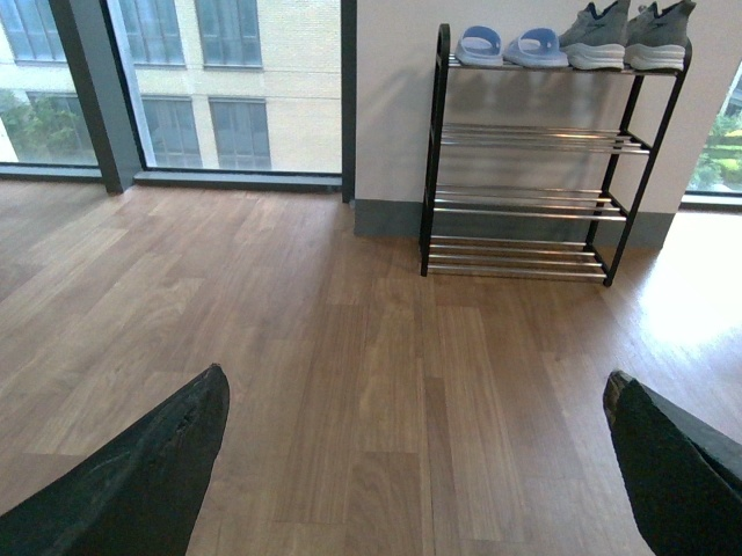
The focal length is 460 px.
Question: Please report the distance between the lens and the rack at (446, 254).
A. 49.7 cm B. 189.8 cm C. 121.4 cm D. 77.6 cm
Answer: C

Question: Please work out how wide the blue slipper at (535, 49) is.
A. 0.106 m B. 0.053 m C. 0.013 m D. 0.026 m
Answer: A

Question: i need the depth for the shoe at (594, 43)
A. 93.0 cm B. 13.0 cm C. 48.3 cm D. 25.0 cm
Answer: A

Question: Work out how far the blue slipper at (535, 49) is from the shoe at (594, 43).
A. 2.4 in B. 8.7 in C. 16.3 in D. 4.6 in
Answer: D

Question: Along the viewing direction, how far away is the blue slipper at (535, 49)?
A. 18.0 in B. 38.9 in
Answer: B

